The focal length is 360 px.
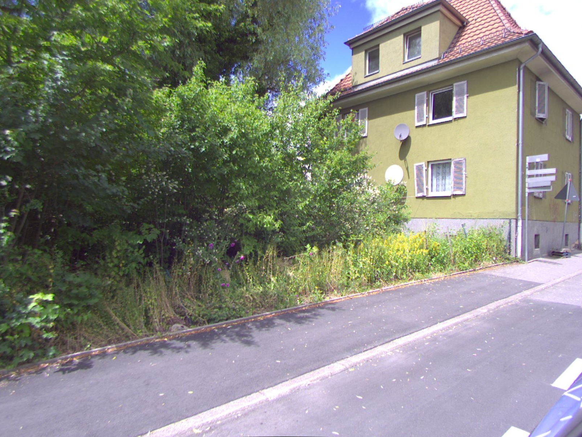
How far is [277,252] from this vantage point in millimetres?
7576

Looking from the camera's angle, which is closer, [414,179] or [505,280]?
[505,280]

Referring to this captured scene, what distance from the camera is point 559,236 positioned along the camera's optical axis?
1511cm

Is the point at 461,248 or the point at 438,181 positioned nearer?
the point at 461,248

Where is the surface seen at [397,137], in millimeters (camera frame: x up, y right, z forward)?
(3297, 4514, 15354)

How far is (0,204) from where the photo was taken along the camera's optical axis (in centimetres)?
369

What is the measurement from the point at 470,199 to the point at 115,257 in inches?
476

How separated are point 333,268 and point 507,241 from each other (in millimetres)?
7536

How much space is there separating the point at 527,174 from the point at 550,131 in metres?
3.25

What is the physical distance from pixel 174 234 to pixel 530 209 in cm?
1140

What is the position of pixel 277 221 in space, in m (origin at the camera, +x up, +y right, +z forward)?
(-0.06, -0.24, 6.04)

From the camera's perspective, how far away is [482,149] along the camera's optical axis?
42.0 ft

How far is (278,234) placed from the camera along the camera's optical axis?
680 cm

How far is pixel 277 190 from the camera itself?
23.0 feet

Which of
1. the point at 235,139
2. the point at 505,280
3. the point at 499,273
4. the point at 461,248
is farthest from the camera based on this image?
the point at 461,248

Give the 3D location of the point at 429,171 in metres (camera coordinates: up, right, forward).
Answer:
(1.80, 5.44, 14.31)

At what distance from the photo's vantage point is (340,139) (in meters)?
9.16

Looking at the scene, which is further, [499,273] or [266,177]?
[499,273]

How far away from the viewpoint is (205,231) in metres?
6.12

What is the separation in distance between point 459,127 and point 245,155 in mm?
9993

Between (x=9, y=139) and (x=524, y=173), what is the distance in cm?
1361

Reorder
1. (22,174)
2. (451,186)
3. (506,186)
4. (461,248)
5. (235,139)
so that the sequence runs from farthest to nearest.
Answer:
(451,186) > (506,186) > (461,248) > (235,139) > (22,174)

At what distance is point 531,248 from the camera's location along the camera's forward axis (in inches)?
505
